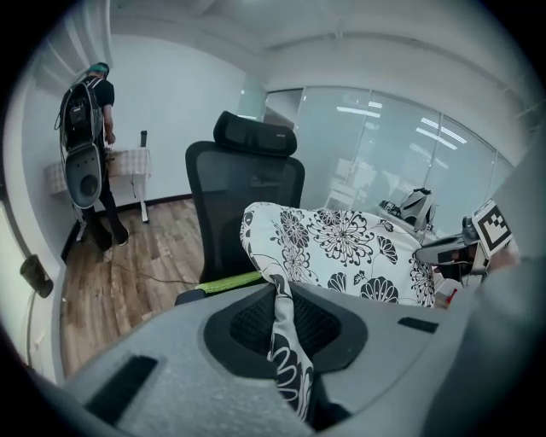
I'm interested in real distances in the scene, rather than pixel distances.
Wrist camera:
Operator: Any idea how far the spot at pixel (x=163, y=174) is from the spot at pixel (x=338, y=191)? No need to be exact. Tell me briefly.
Robot: Roughly 2.4m in a straight line.
Operator: Distance of the spot at pixel (x=203, y=113) relative to the spot at pixel (x=175, y=151)? No need to be exact. Tell me briefly.
Robot: Somewhere around 0.7m.
Operator: Can you tell me which is farther away, the spot at pixel (x=276, y=107) or the spot at pixel (x=175, y=151)? Answer in a sentence.
Robot: The spot at pixel (x=276, y=107) is farther.
Operator: What's the camera's distance to the spot at pixel (x=203, y=113)? No need to be exact. Answer in a sentence.
Robot: It's 1.4m away.
Operator: Which is nearer in depth, the spot at pixel (x=163, y=174) or the spot at pixel (x=189, y=172)? Tell me briefly.
Robot: The spot at pixel (x=189, y=172), it seems.
Operator: Along the viewing direction, how far away is the spot at pixel (x=217, y=266)? No need to be exact. Answer in a sentence.
Robot: I'd estimate 0.4m.
Operator: Would you say the spot at pixel (x=338, y=191) sits under 1m away from the camera? Answer yes or no.
Robot: No.
